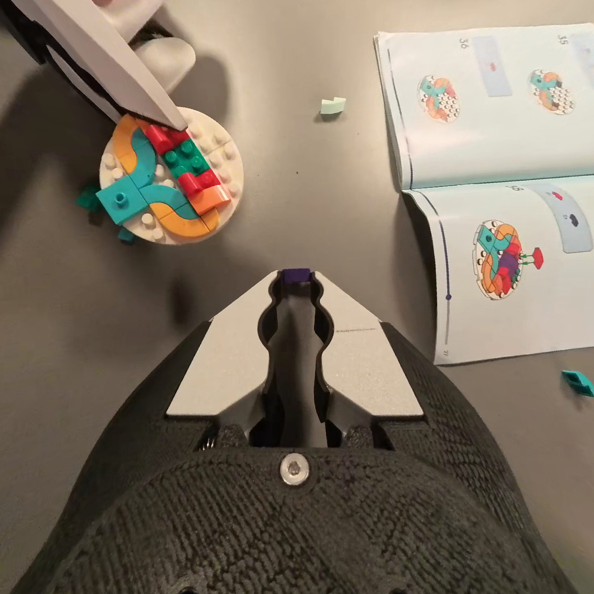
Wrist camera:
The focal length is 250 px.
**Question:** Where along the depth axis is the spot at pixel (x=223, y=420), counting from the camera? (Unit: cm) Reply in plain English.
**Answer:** Its depth is about 6.4 centimeters.

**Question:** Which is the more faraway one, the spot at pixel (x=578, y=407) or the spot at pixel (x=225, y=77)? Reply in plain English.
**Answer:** The spot at pixel (x=225, y=77), it's more distant.

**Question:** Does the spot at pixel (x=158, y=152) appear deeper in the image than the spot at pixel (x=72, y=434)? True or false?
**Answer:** False.

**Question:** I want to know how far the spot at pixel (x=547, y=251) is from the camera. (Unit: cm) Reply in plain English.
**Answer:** I'd estimate 14.0 centimeters.

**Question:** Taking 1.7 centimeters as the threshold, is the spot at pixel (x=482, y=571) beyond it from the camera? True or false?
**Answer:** True.

